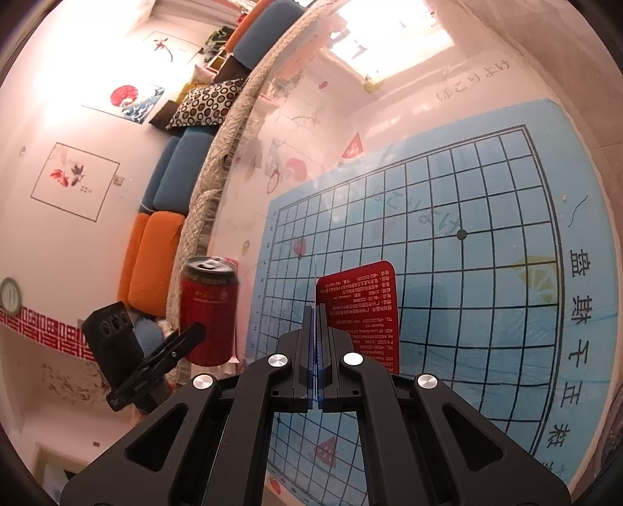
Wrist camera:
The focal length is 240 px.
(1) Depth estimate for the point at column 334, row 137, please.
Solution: 0.270 m
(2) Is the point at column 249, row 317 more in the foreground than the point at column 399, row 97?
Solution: no
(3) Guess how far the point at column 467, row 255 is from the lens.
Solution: 0.125 m
